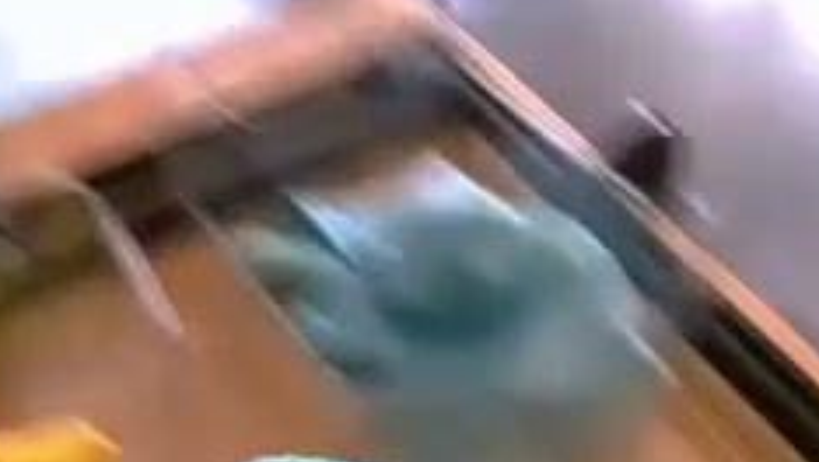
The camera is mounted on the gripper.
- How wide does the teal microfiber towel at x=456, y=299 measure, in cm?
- 12.4 cm
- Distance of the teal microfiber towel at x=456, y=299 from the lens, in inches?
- 20.4 in
